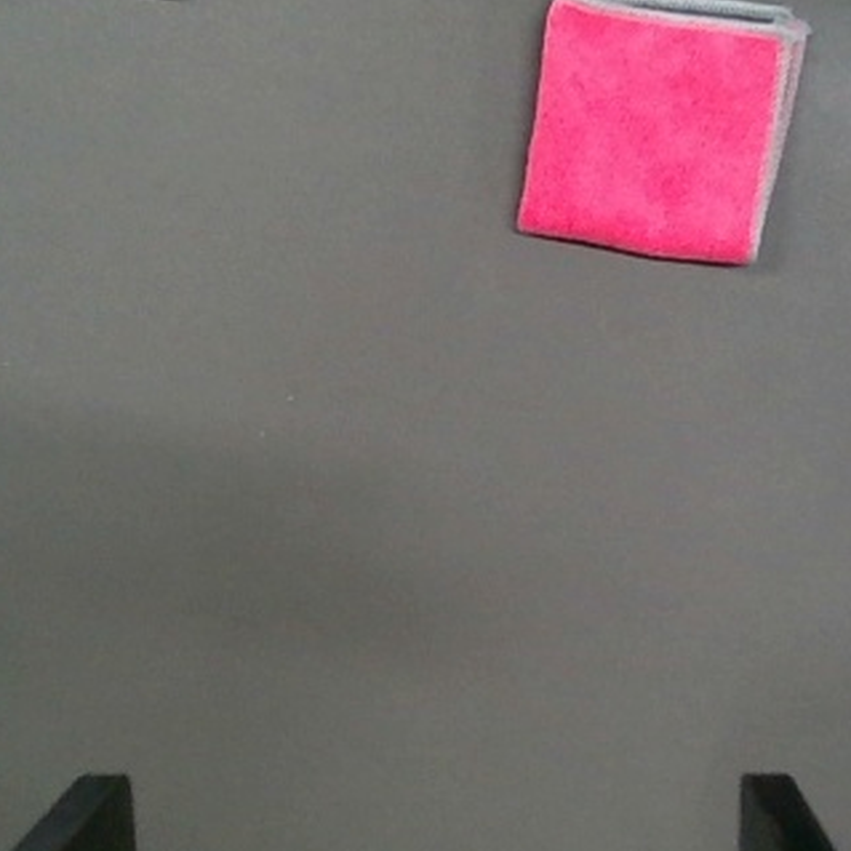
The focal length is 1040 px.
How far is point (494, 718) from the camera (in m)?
0.589
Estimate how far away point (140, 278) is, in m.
0.561
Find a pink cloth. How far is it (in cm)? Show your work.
Position in the image: (660, 124)
Endpoints: (537, 104), (782, 142)
Size in pixels = √((782 - 537)² + (142 - 104)²) = 248 px
True size ≈ 12.0 cm
Distance = focal length · true size / size in pixels = 1040 · 12.0 / 248 = 50.3 cm
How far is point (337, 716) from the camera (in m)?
0.600
